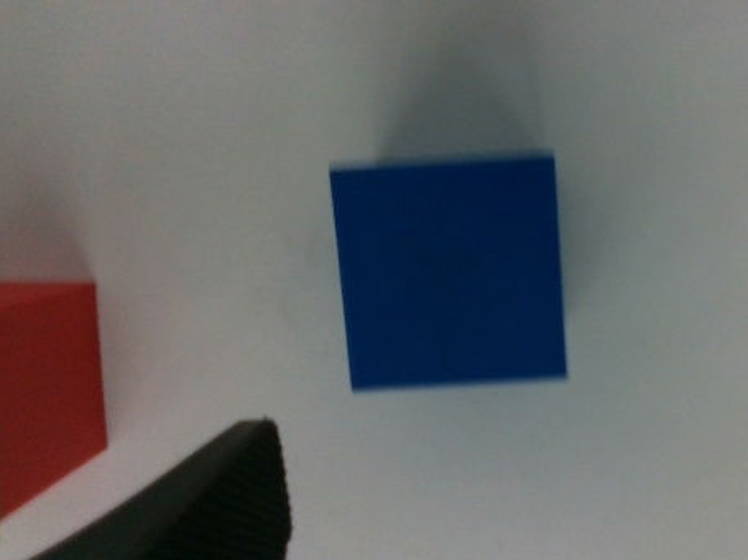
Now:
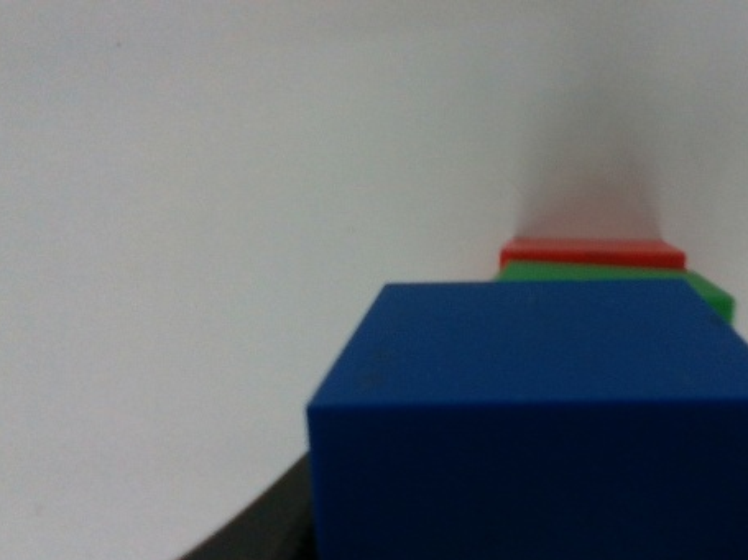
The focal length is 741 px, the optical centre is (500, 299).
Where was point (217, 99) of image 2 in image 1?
out of view
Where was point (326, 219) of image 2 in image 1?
out of view
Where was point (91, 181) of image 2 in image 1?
out of view
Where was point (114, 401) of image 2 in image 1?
out of view
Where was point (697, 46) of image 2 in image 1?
[112, 48]
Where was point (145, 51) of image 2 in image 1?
out of view
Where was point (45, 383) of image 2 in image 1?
out of view
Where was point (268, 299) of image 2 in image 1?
out of view
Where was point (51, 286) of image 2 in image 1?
out of view
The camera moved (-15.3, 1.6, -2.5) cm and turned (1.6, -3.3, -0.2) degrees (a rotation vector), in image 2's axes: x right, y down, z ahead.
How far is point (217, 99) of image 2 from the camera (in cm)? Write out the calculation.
Same point in image 1: out of view, so can't triangulate
Estimated depth ≈ 23.8 cm
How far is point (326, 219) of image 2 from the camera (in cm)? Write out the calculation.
Same point in image 1: out of view, so can't triangulate
Estimated depth ≈ 24.0 cm
